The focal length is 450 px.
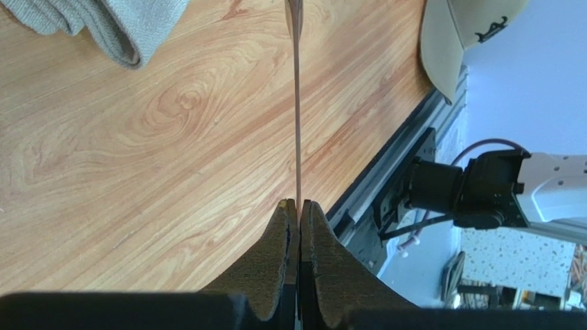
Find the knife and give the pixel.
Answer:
(294, 59)

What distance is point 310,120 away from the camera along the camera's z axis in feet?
1.182

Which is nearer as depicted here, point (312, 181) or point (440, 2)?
point (312, 181)

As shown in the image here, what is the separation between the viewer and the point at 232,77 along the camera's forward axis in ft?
0.896

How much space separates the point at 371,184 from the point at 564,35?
1.363ft

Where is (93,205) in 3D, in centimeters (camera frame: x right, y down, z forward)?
(-9.2, 1.8, 21.0)

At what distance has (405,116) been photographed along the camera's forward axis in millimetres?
555

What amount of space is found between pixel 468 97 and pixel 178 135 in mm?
644

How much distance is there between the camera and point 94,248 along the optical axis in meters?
0.214

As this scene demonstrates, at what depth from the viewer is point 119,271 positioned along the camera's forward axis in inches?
9.02

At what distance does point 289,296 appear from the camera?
0.079 m

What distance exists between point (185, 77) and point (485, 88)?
0.636m

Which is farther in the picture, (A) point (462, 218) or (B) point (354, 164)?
(A) point (462, 218)

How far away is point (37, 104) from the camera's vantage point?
0.587ft

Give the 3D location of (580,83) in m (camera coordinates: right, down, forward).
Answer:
(0.440, -0.125, 0.673)

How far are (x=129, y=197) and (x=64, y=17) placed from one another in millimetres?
92

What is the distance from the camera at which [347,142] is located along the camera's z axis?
0.427 meters

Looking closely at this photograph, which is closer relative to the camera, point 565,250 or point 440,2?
point 440,2
